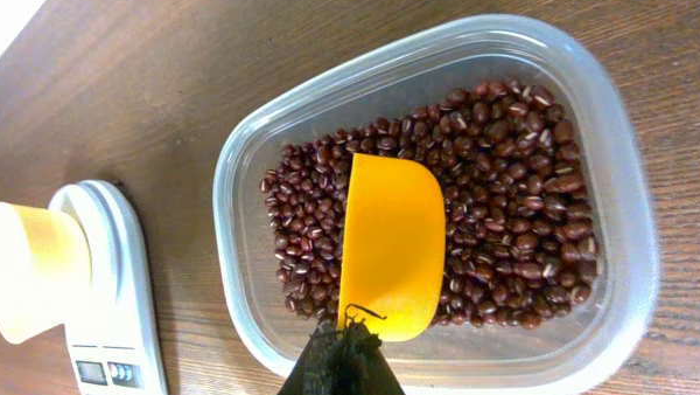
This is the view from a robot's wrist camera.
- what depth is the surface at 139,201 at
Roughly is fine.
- 36cm
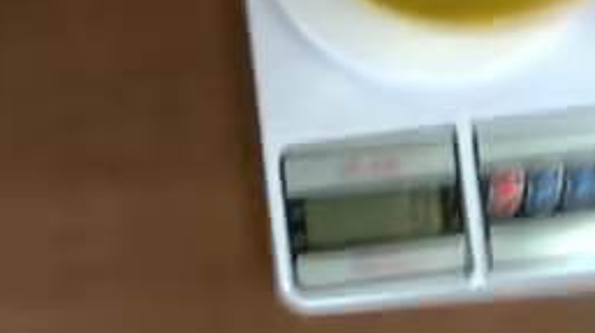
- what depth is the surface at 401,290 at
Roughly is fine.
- 29cm
